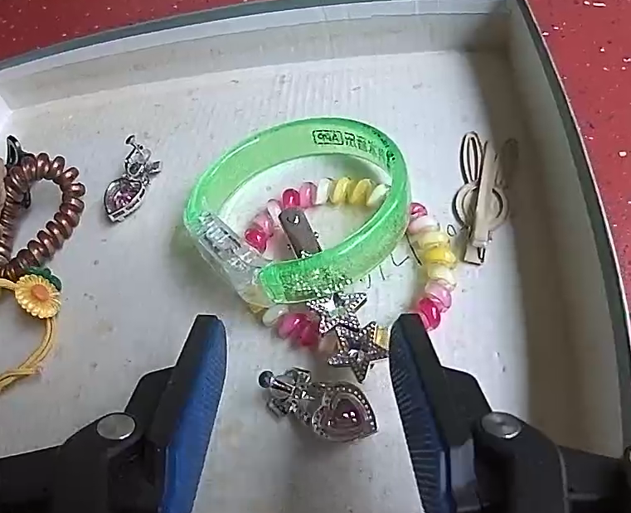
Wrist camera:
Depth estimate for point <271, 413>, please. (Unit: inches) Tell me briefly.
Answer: Relative to the camera, point <271, 413> sits at a depth of 6.0 inches.
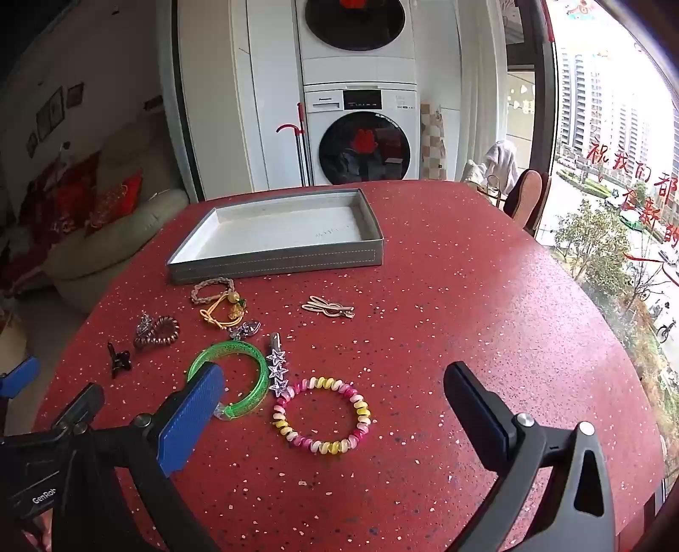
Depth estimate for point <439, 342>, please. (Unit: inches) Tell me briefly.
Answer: Relative to the camera, point <439, 342> sits at a depth of 8.9 inches.
